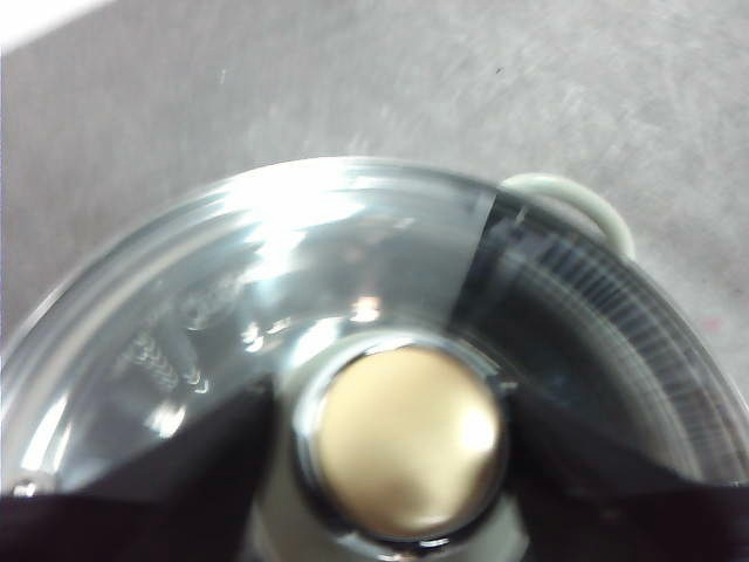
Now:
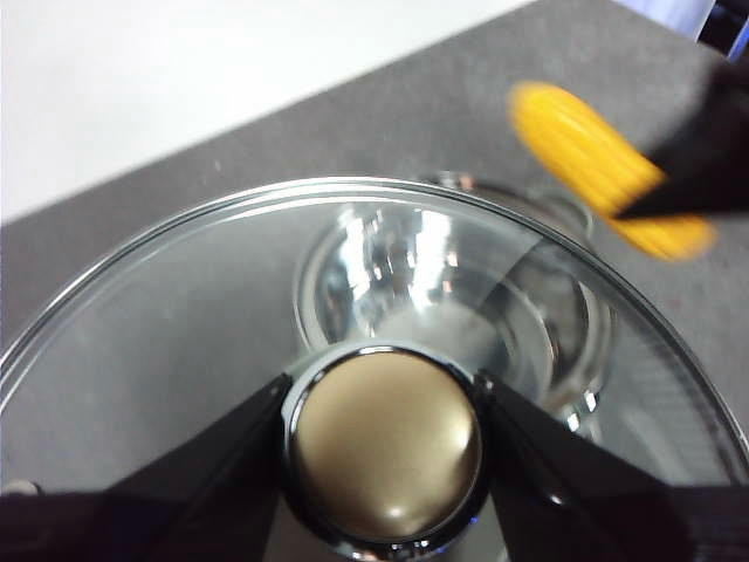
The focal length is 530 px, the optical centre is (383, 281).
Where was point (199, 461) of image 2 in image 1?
on the gripper
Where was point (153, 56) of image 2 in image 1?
out of view
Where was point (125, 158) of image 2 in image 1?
out of view
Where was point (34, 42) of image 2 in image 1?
out of view
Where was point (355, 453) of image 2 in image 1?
moved
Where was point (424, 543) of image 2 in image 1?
moved
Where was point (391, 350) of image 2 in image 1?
moved
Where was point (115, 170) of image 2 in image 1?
out of view
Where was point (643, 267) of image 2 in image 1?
[656, 269]
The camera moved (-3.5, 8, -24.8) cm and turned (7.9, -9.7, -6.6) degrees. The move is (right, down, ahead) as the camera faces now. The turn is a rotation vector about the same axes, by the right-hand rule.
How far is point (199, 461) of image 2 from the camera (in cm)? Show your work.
In image 1: it moves with the camera, so can't triangulate
Depth by eye ≈ 8.8 cm
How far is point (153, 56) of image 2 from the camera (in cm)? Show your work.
In image 1: out of view, so can't triangulate
Depth by eye ≈ 59.0 cm
